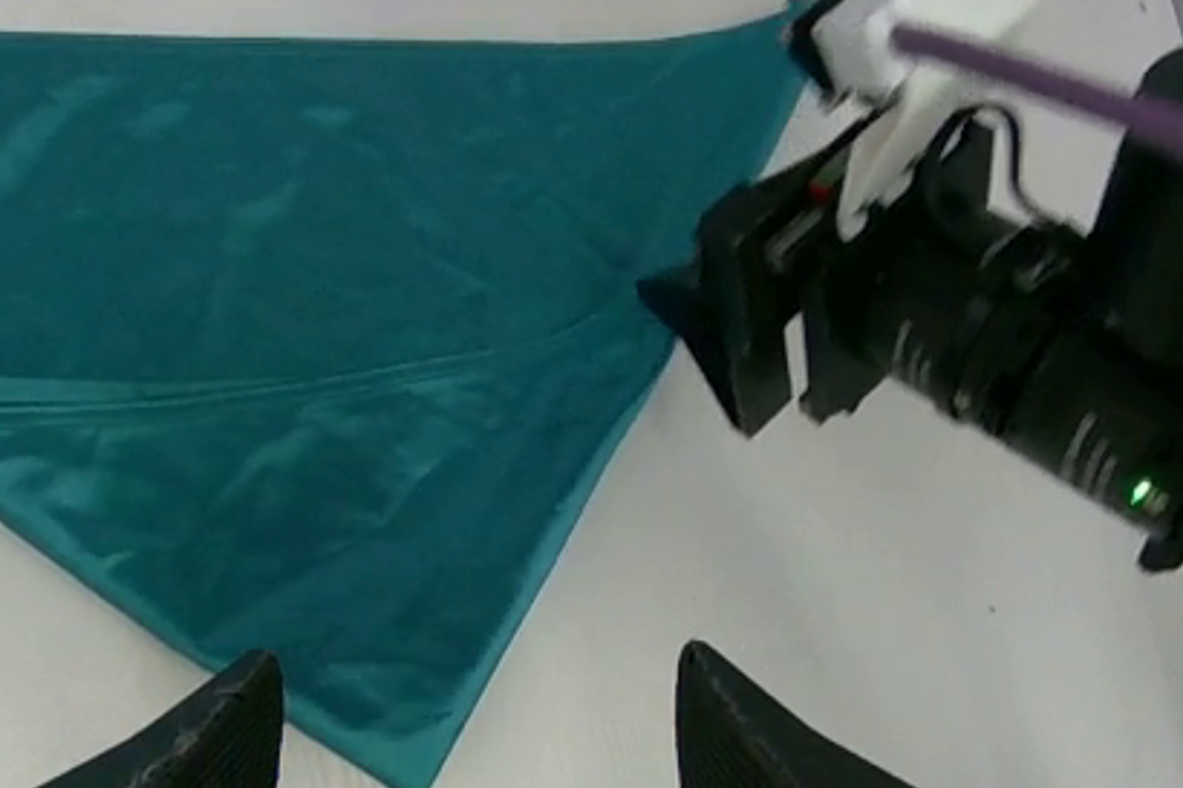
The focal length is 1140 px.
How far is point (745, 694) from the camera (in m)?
0.124
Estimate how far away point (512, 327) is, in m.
0.481
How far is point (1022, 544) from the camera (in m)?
0.578
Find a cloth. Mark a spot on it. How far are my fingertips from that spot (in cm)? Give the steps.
Where the fingertips would meet: pixel (468, 659), depth ~ 14.9 cm
Cloth: pixel (269, 324), depth ~ 44.0 cm
Ahead = object depth - fingertip depth = 44.0 - 14.9 = 29.1 cm
Right of the fingertips ~ -8.1 cm
Down from the fingertips ~ -9.3 cm
Total distance = sqrt(ahead**2 + right**2 + down**2) = sqrt(29.1**2 + (-8.1)**2 + (-9.3)**2) = 31.6 cm
